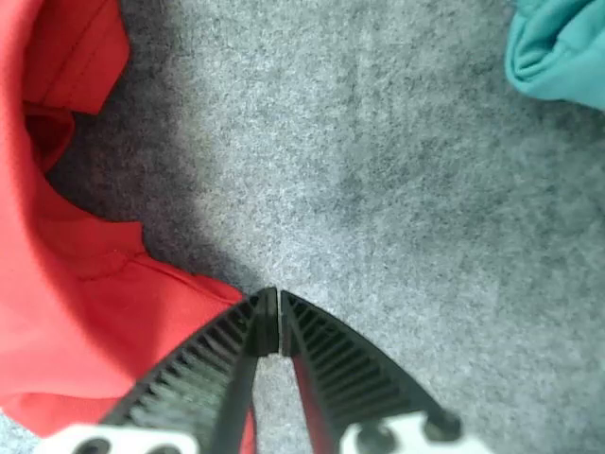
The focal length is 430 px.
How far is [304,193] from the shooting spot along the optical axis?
16.2 cm

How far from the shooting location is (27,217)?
0.368 feet

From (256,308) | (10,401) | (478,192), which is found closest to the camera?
(256,308)

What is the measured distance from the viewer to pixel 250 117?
162 millimetres

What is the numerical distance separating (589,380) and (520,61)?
0.370ft

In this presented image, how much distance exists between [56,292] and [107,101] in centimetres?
8.7

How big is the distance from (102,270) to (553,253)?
156mm

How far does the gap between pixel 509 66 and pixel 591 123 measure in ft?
0.110

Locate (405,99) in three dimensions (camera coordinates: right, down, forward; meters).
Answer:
(0.036, -0.045, 0.150)

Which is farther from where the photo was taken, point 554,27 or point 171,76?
point 171,76

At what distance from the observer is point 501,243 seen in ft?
0.493

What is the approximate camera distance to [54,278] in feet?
0.392

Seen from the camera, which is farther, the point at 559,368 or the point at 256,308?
the point at 559,368

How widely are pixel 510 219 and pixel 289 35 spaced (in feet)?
0.333

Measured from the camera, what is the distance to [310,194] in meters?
0.162

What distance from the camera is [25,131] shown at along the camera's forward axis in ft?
0.367

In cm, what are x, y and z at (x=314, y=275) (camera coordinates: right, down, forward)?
(0.5, 1.9, 16.7)

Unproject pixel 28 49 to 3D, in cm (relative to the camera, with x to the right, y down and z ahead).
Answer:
(-8.2, -5.4, 12.8)

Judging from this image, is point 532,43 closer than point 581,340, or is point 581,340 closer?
point 532,43

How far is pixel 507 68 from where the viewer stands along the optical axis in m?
0.137

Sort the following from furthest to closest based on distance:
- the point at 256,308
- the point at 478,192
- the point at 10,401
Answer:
the point at 10,401 > the point at 478,192 > the point at 256,308

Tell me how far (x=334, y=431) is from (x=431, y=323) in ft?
0.300

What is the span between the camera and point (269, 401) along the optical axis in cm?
18.1
